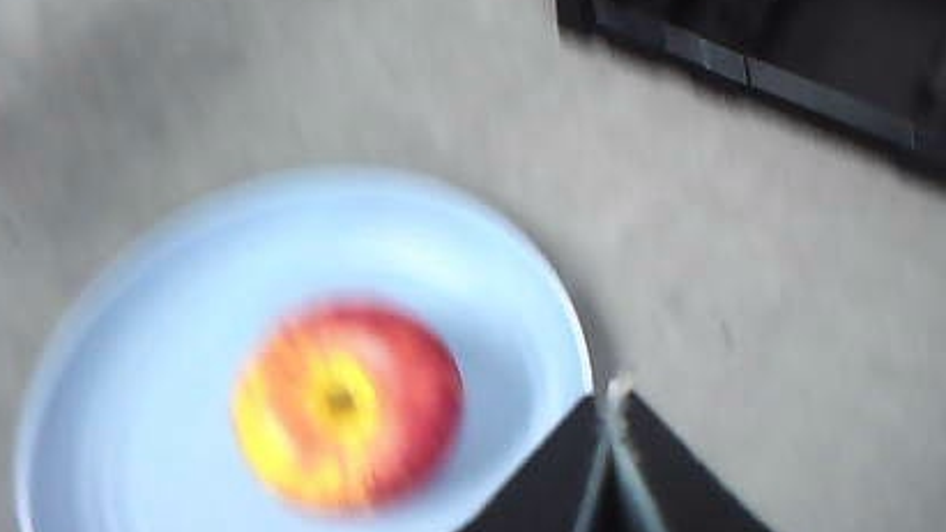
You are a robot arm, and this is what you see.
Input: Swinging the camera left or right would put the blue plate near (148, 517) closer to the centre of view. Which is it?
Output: Left.
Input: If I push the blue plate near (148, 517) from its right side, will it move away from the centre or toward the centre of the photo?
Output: Away from the centre.
